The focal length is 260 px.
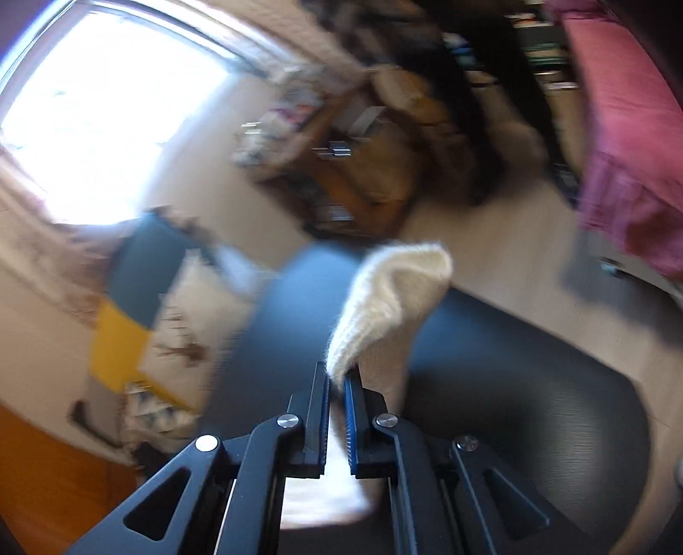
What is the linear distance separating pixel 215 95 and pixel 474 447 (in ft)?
4.720

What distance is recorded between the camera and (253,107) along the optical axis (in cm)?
95.9

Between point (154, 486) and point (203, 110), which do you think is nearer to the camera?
point (154, 486)

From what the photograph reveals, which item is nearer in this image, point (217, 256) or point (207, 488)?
point (207, 488)

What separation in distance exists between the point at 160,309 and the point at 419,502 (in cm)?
100.3

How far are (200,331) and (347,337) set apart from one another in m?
0.787

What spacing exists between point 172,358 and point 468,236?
3.486 ft

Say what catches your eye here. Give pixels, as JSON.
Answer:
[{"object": "sleeve cuff", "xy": [396, 294]}]

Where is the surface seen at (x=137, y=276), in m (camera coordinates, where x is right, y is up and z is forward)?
(-0.732, 0.070, 0.760)

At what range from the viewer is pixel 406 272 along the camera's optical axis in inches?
5.51

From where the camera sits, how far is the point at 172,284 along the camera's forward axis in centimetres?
80.0

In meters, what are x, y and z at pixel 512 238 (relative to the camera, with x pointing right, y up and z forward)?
(0.506, 0.167, 0.630)

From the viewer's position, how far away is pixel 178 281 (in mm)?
804

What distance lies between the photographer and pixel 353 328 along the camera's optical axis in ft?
0.413

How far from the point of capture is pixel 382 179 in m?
0.875

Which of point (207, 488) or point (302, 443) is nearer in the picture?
point (207, 488)

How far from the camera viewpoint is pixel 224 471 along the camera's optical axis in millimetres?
60

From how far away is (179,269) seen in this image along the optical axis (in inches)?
31.47
